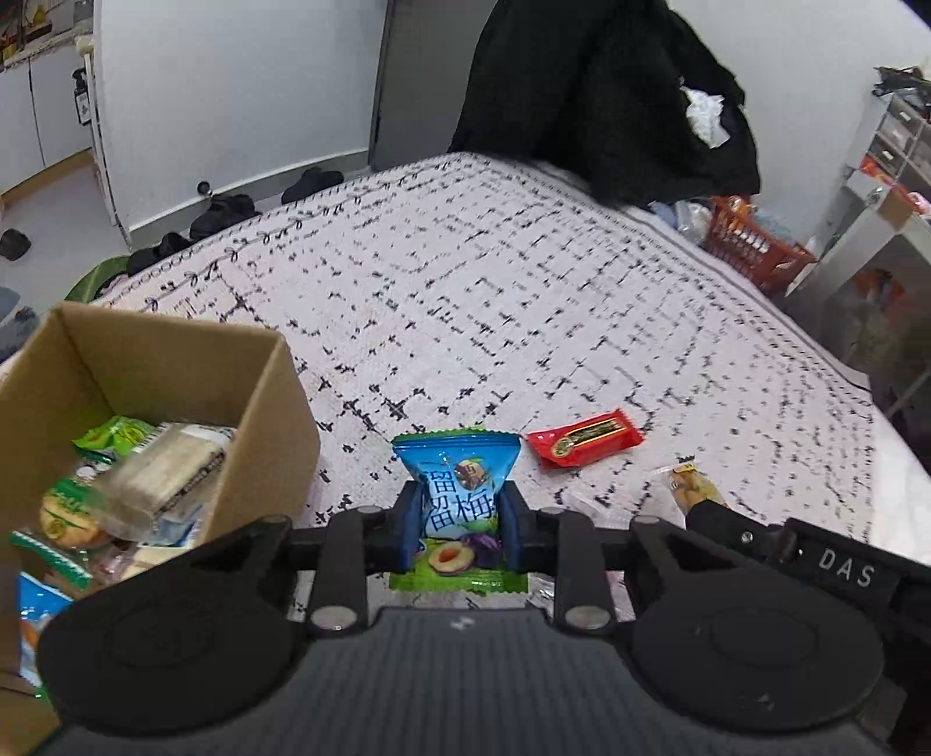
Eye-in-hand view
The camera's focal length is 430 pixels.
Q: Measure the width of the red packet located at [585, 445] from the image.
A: 2.7 centimeters.
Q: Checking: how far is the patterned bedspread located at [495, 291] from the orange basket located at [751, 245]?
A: 37.2 centimeters.
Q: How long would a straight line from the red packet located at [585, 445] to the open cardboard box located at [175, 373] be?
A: 22.5 centimeters.
